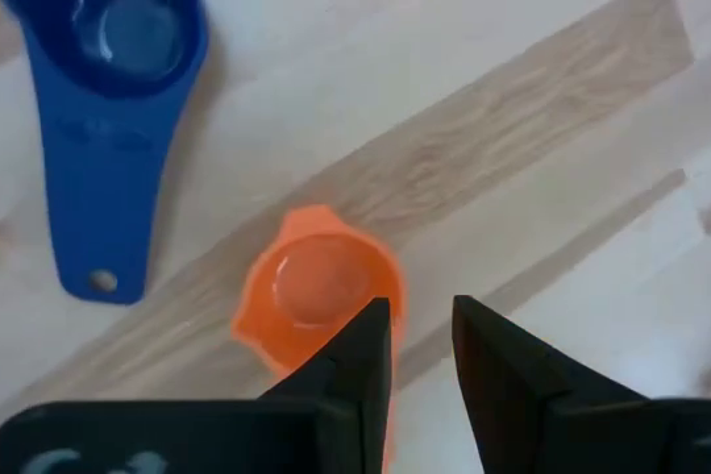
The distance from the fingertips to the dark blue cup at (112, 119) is 122 millimetres.
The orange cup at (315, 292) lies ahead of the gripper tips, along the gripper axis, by 65 millimetres.
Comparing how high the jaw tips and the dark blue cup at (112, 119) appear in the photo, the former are lower.
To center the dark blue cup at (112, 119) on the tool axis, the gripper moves 101 millimetres left and 46 millimetres up.
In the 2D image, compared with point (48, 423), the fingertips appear higher.
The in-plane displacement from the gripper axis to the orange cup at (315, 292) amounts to 38 millimetres left and 27 millimetres down.
